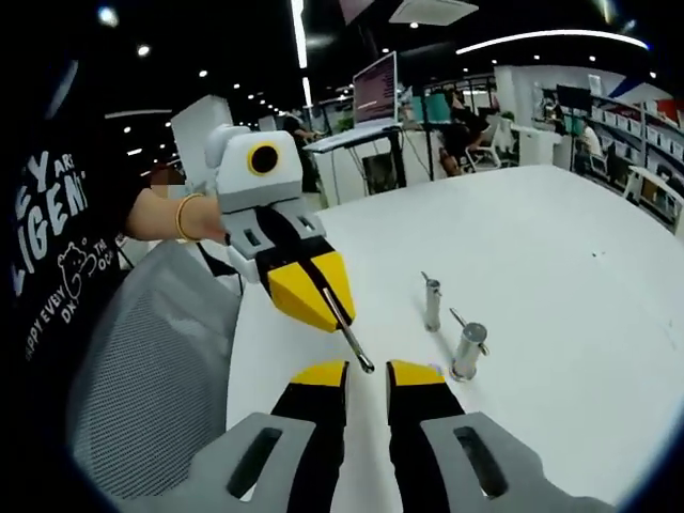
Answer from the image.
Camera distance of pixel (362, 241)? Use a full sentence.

The camera sees pixel (362, 241) at a depth of 16.2 in.

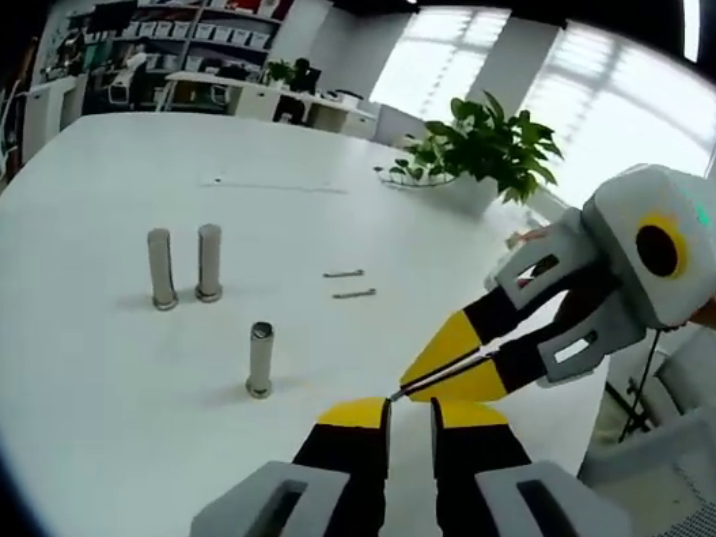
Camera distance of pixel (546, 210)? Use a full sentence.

The camera sees pixel (546, 210) at a depth of 78.5 in.

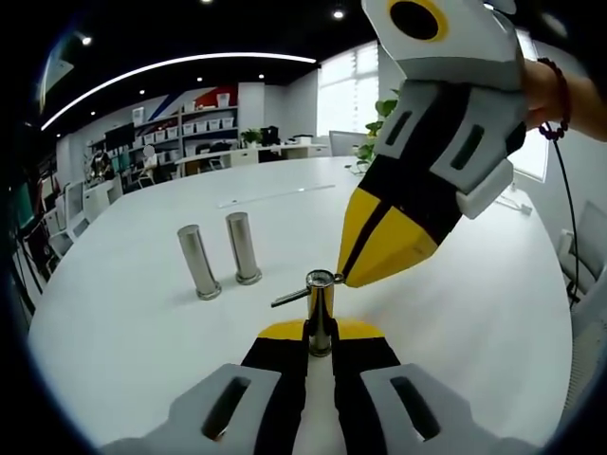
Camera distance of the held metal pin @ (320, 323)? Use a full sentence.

The camera sees the held metal pin @ (320, 323) at a depth of 4.0 in.

